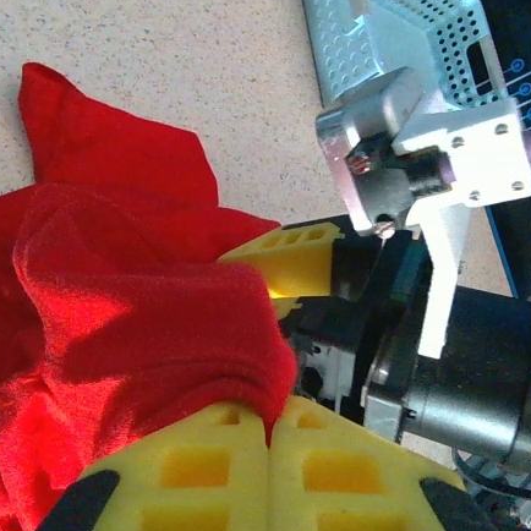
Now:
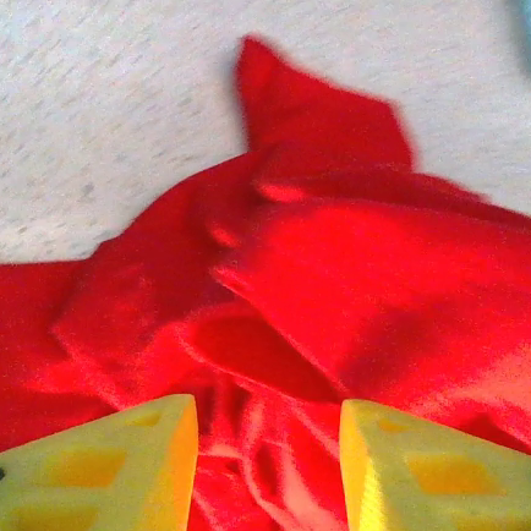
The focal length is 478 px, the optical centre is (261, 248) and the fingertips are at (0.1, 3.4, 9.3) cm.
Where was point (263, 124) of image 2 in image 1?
[50, 156]
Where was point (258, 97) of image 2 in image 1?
[44, 128]
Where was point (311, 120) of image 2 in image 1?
[106, 152]
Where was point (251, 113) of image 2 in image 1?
[36, 145]
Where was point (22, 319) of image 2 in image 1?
out of view
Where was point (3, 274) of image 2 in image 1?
out of view
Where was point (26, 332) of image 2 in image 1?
out of view
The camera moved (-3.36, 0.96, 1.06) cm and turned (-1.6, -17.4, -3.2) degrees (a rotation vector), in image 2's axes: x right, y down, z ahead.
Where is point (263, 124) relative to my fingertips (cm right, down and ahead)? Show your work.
Match in image 1: (50, 156)
Lens distortion: small
With the camera's turn undone = (50, 156) rotated by (1.6, 17.4, 3.2) degrees = (212, 143)
Shift in x = 212 - 263 = -51 px
Pixels from centre = 212 - 261 = -49 px
Depth = (focal length * move right - pixels from centre * move ahead) / shift = (478 * (-3.36) - (-49) * 1.06) / (-51) = (-1606.08 - (-51.94)) / (-51) = -1554.14 / (-51) = 30.5 cm
Right of the camera = (x - centre x) * depth / focal length = (263 - 261) * 30.5 / 478 = 0.1 cm
Down from the camera = (y - centre y) * depth / focal length = (124 - 248) * 30.5 / 478 = -7.9 cm
Offset = (right, down, depth) - fingertips = (0.1, -7.9, 30.5) - (0.1, 3.4, 9.3) = (0.0, -11.3, 21.2) cm
Between the fingers? no
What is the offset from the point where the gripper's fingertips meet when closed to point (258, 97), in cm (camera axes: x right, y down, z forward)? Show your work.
Match in image 1: (44, 128)
Lens distortion: small
With the camera's turn undone = (44, 128) rotated by (1.6, 17.4, 3.2) degrees = (208, 117)
Shift in x = 208 - 258 = -50 px
Pixels from centre = 208 - 261 = -53 px
Depth = (focal length * move right - pixels from centre * move ahead) / shift = (478 * (-3.36) - (-53) * 1.06) / (-50) = (-1606.08 - (-56.18)) / (-50) = -1549.9 / (-50) = 31.0 cm
Right of the camera = (x - centre x) * depth / focal length = (258 - 261) * 31.0 / 478 = -0.2 cm
Down from the camera = (y - centre y) * depth / focal length = (97 - 248) * 31.0 / 478 = -9.8 cm
Offset = (right, down, depth) - fingertips = (-0.2, -9.8, 31.0) - (0.1, 3.4, 9.3) = (-0.3, -13.2, 21.7) cm
Between the fingers? no
